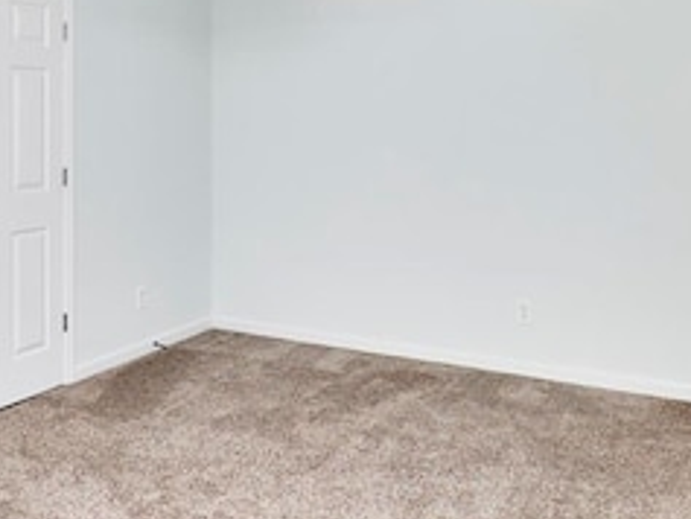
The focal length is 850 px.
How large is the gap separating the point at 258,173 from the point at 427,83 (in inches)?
48.5

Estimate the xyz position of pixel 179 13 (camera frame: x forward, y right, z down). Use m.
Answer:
(4.99, -1.03, -1.53)

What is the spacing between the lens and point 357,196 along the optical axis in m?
5.11

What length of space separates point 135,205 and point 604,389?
2681mm

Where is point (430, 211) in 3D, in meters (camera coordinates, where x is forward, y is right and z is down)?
(4.95, 0.46, -0.30)

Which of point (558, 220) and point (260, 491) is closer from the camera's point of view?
point (260, 491)

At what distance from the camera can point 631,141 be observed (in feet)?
14.7

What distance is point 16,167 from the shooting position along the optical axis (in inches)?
155

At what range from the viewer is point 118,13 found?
4.49m

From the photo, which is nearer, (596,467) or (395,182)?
(596,467)

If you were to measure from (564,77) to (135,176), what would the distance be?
95.0 inches

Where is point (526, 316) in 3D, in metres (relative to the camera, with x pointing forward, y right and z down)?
(4.81, 0.94, 0.27)

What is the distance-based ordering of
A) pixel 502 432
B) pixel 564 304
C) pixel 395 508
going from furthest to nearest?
pixel 564 304
pixel 502 432
pixel 395 508

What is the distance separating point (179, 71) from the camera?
5.06 meters

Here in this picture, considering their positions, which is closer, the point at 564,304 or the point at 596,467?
the point at 596,467

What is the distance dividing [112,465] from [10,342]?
985 millimetres

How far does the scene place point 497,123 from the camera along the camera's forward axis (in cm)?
471

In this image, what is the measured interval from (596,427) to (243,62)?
2.88 meters

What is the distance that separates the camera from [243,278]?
5500 millimetres

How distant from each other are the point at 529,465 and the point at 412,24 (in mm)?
2456

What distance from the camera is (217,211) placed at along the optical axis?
549cm

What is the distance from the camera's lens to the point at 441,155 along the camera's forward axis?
4.86 meters

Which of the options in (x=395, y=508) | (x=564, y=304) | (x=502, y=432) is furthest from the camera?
(x=564, y=304)
